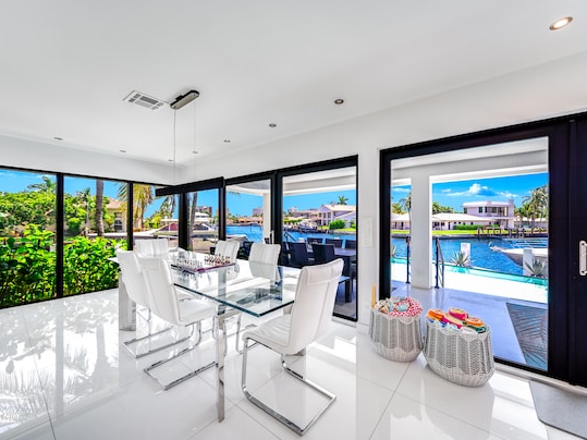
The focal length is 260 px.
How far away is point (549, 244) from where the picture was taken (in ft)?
6.94

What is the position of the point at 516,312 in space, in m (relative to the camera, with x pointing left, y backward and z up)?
(-2.58, -2.89, -1.06)

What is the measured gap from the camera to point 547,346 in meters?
2.12

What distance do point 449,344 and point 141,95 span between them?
371 centimetres

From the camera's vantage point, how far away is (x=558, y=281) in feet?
6.76

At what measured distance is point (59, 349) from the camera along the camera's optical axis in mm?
2746

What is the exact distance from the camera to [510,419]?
1703 mm

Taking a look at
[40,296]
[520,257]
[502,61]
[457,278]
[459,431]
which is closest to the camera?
[459,431]

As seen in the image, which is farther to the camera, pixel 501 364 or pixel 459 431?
pixel 501 364

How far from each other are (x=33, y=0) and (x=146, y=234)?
461 centimetres

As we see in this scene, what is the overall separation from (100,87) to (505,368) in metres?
4.57

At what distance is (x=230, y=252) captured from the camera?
394cm

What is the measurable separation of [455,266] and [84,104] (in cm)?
487

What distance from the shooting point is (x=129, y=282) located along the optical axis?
261 centimetres

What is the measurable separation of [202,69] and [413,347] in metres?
3.16

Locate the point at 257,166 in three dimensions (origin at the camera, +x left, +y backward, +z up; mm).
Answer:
(592, -4342, 908)

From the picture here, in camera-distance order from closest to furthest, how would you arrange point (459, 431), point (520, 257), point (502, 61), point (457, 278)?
1. point (459, 431)
2. point (502, 61)
3. point (520, 257)
4. point (457, 278)

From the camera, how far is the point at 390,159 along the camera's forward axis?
3015mm

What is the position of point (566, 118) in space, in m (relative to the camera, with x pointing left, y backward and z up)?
(-2.19, -1.99, 0.81)

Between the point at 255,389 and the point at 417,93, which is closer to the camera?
the point at 255,389

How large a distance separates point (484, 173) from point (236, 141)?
3405mm

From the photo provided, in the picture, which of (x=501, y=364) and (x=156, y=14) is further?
(x=501, y=364)

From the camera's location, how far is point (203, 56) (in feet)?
6.76
